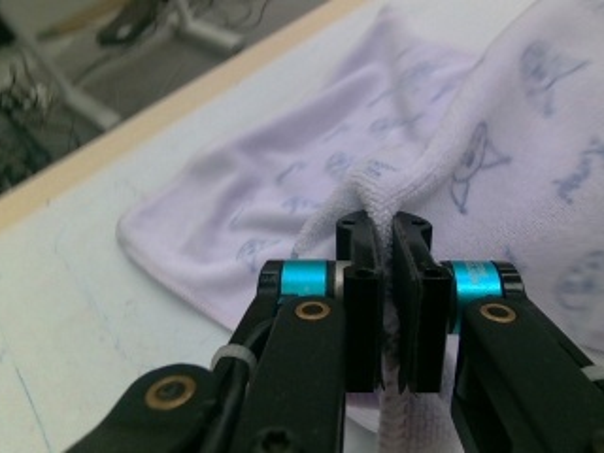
Operator: Please determine whether pixel x=531, y=369 is closer to the camera than pixel x=25, y=229. Yes or no?
Robot: yes
Operator: Let me know the depth of pixel x=242, y=233.
Robot: roughly 0.294 meters
Operator: what depth is pixel x=100, y=268 at
Robot: roughly 0.303 meters
Operator: Pixel x=355, y=310 is how far from the camera?
Robot: roughly 0.080 meters
Operator: Quick one: pixel x=93, y=82 or pixel x=165, y=176, which is farther out from the camera?
Robot: pixel x=93, y=82
